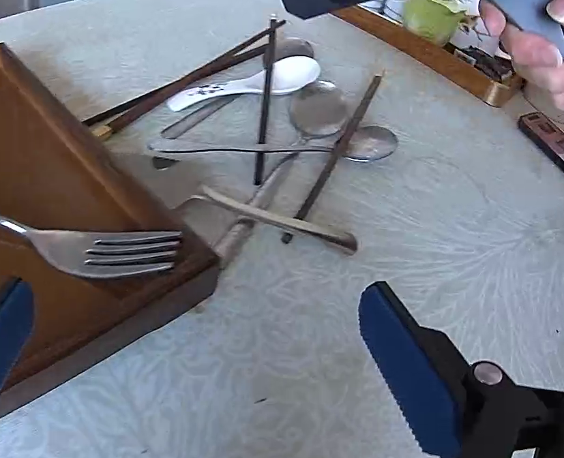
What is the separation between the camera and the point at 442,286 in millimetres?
234

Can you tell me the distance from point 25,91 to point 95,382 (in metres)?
0.215

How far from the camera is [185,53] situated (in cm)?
35.7

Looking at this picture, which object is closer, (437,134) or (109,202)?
(109,202)

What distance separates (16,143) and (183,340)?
164 millimetres

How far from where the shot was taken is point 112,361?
0.534 feet

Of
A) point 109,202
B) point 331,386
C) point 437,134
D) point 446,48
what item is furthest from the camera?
point 446,48

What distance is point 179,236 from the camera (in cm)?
17.9

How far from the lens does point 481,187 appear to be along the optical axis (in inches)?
12.21

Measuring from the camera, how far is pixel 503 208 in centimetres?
29.9

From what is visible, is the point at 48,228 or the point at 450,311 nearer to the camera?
the point at 48,228

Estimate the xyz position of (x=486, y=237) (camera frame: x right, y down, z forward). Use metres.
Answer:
(0.145, 0.011, 0.271)

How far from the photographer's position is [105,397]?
0.496 ft

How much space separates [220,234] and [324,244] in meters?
0.059

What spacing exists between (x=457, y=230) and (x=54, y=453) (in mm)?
260

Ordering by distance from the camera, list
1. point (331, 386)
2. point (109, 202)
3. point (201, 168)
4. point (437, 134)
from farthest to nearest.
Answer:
point (437, 134) → point (201, 168) → point (109, 202) → point (331, 386)

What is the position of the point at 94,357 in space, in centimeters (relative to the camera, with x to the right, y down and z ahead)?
(-7.2, 5.4, 15.0)

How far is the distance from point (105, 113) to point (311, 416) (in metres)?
0.234

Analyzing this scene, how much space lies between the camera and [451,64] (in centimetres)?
43.7

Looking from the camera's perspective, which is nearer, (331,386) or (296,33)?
(331,386)

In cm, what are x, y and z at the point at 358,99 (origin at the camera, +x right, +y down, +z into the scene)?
(7.2, -11.4, 36.2)

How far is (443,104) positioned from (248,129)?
224mm

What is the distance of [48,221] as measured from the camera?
0.191m
